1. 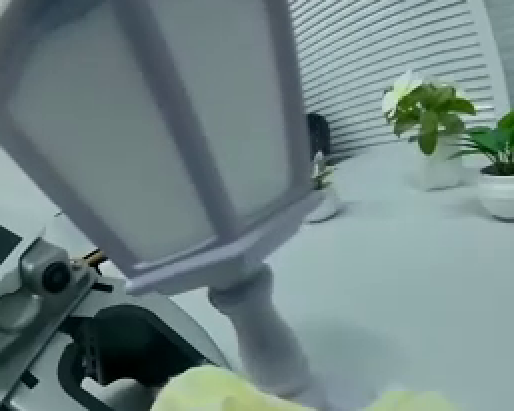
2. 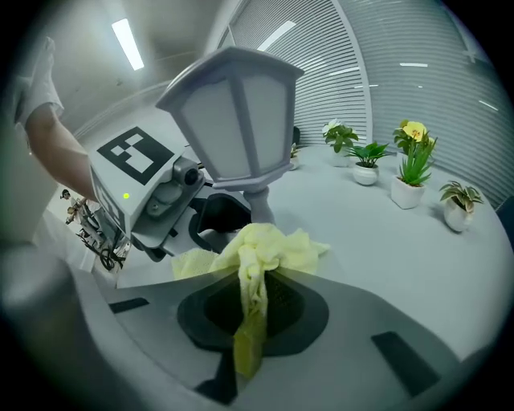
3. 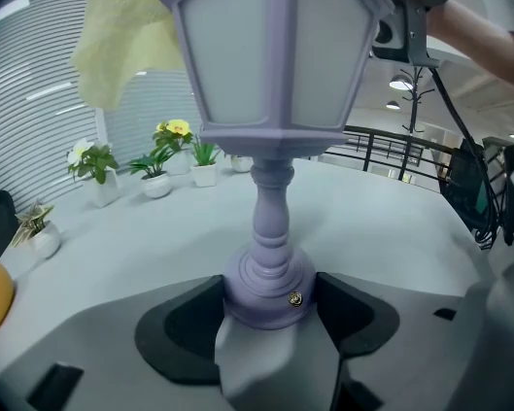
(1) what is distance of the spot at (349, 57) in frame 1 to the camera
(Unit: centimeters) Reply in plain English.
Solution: Around 85.2 cm.
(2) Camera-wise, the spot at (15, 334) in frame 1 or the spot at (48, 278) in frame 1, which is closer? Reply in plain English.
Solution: Should be the spot at (15, 334) in frame 1.
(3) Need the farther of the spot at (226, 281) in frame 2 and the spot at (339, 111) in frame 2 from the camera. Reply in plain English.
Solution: The more distant is the spot at (339, 111) in frame 2.
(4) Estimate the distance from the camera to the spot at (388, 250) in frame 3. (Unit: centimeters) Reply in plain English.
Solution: Estimated at 12.6 cm.
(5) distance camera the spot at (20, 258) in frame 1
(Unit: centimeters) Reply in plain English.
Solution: Roughly 12.9 cm from the viewpoint.
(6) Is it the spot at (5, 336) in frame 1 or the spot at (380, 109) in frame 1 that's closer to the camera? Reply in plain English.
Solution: The spot at (5, 336) in frame 1 is closest.
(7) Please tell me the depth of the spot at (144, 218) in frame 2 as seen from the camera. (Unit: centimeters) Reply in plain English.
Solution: Roughly 10.1 cm.
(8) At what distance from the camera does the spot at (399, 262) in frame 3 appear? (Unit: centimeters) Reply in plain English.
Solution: Depth: 10.8 cm.
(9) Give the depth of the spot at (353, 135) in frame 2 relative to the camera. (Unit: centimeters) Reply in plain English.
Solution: About 28.9 cm.
